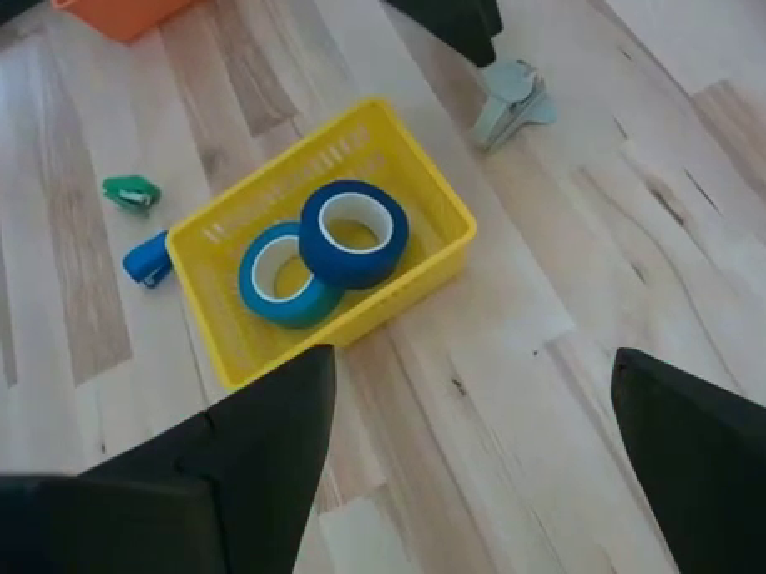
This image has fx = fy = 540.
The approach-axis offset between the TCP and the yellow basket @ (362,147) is 9.6in.
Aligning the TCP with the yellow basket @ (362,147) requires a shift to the left.
